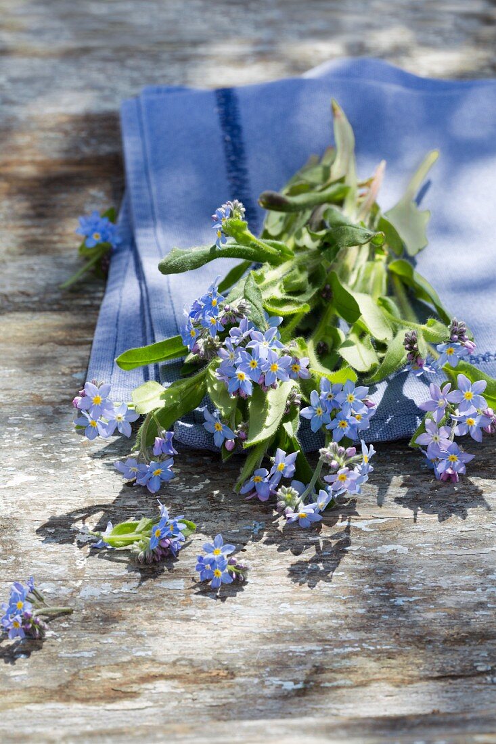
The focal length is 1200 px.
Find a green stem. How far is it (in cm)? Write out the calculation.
Position in the image: (82, 270)
Edge pixels: (61, 289), (105, 251)
Size in pixels = sqrt((105 - 61)^2 + (289 - 251)^2) = 58 px
Physical size ≈ 2.2 cm
Depth = focal length * physical size / size in pixels = 1200 * 2.2 / 58 = 45.5 cm
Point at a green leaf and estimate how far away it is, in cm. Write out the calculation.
Position in the image: (212, 253)
Edge pixels: (158, 263), (278, 251)
Size in pixels = sqrt((278 - 158)^2 + (263 - 251)^2) = 121 px
Physical size ≈ 3.7 cm
Depth = focal length * physical size / size in pixels = 1200 * 3.7 / 121 = 36.7 cm
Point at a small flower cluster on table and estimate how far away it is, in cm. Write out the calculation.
Position in the image: (453, 425)
Edge pixels: (437, 478), (467, 378)
Size in pixels = sqrt((467 - 437)^2 + (478 - 378)^2) = 104 px
Physical size ≈ 3.1 cm
Depth = focal length * physical size / size in pixels = 1200 * 3.1 / 104 = 35.8 cm
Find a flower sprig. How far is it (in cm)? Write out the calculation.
Position in the image: (147, 536)
Edge pixels: (91, 544), (195, 529)
Size in pixels = sqrt((195 - 91)^2 + (544 - 529)^2) = 105 px
Physical size ≈ 2.9 cm
Depth = focal length * physical size / size in pixels = 1200 * 2.9 / 105 = 33.1 cm
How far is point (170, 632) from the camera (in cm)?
31.7
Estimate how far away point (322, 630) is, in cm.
31.7
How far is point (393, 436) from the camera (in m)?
0.37
